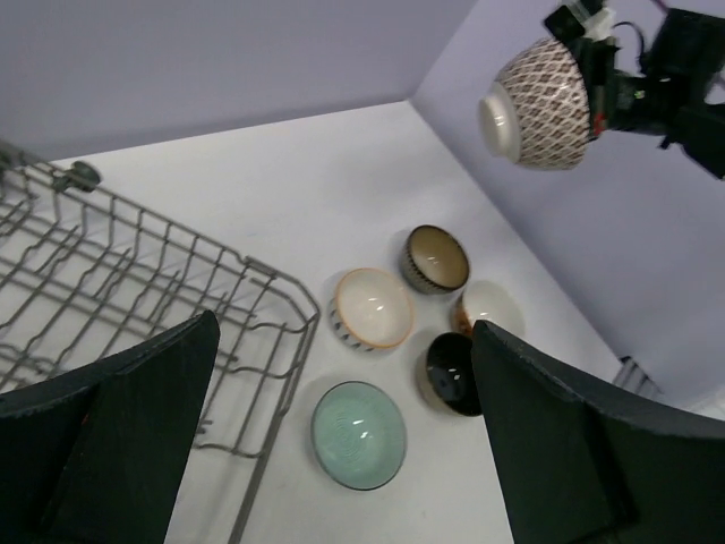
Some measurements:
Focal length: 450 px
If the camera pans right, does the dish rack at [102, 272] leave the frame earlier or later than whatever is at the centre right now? Earlier
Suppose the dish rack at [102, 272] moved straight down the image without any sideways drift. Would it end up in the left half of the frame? Yes
